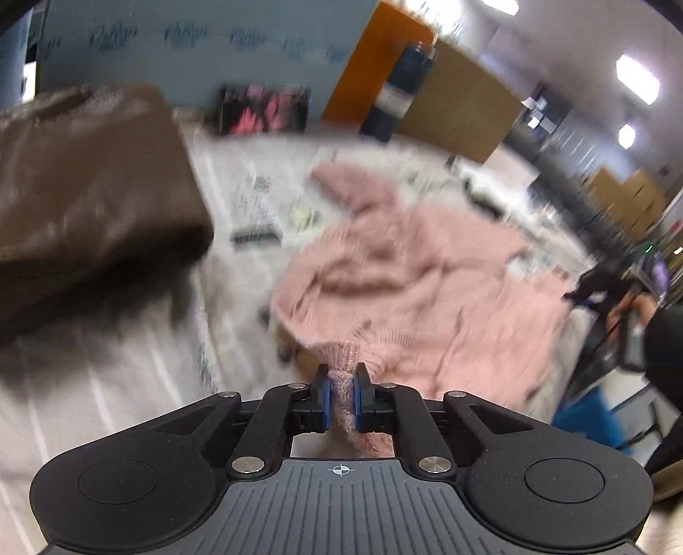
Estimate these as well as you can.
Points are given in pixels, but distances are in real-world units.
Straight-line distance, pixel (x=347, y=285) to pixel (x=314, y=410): 14.0cm.
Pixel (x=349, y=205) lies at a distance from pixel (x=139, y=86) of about 24.8cm.
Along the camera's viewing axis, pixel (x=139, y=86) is 18.7cm out.
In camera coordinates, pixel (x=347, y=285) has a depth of 22.7cm.
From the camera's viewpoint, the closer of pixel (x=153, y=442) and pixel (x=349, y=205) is pixel (x=153, y=442).
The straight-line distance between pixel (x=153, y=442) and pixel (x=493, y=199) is 61.4cm.
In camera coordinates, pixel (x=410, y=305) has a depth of 23.6cm.
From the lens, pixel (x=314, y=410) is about 9.4cm away.
